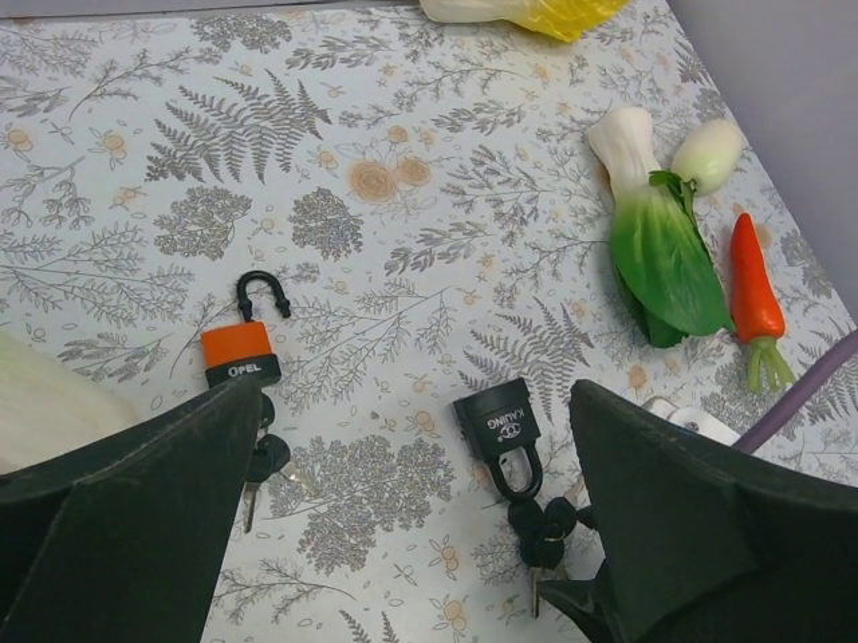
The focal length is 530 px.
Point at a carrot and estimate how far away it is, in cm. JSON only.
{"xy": [754, 284], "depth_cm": 52.0}
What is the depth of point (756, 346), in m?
0.508
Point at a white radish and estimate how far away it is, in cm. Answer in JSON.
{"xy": [705, 152], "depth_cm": 52.5}
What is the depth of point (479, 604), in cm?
36.5
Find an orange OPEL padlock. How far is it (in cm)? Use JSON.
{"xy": [241, 356], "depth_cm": 33.9}
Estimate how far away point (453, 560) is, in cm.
36.8
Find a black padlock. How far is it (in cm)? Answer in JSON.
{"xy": [498, 422], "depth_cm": 38.3}
